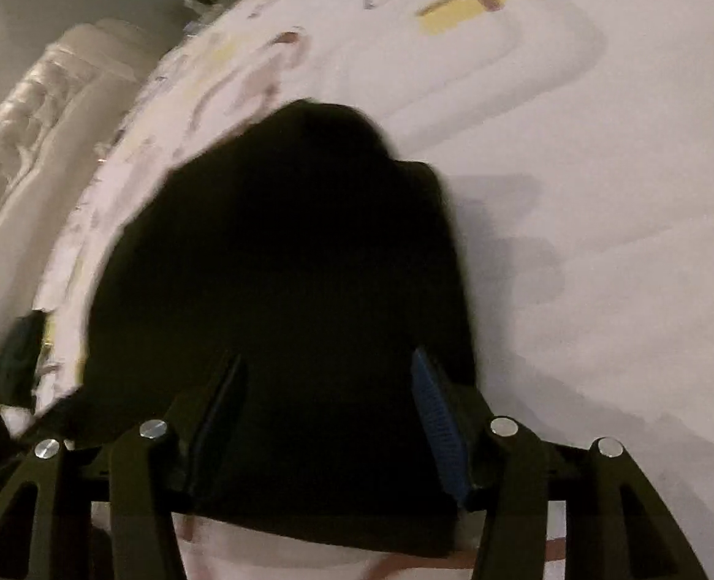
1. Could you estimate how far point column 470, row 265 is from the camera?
Point column 470, row 265 sits about 0.157 metres away.
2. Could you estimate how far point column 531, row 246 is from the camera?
Point column 531, row 246 sits about 0.142 metres away.
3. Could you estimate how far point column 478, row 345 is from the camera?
Point column 478, row 345 sits about 0.140 metres away.
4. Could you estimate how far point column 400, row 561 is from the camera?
Point column 400, row 561 sits about 0.115 metres away.
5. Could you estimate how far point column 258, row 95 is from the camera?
Point column 258, row 95 sits about 0.400 metres away.
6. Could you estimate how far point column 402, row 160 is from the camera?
Point column 402, row 160 sits about 0.204 metres away.
